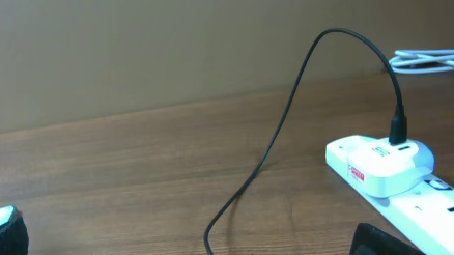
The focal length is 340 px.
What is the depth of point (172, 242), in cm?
33.3
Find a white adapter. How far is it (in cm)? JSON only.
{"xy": [387, 167], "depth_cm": 29.1}
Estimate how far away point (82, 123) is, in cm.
63.8
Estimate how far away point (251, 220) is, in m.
0.34
